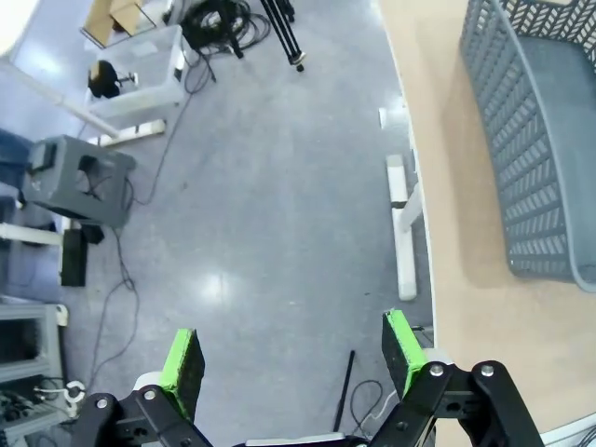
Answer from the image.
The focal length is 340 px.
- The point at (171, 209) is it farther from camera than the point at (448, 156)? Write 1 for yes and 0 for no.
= 1
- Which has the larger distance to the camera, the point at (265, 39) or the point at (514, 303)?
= point at (265, 39)
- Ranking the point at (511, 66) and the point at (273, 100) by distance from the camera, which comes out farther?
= point at (273, 100)
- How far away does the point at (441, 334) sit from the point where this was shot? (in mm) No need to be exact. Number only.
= 283
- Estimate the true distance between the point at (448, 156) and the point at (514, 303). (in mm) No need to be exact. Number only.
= 159
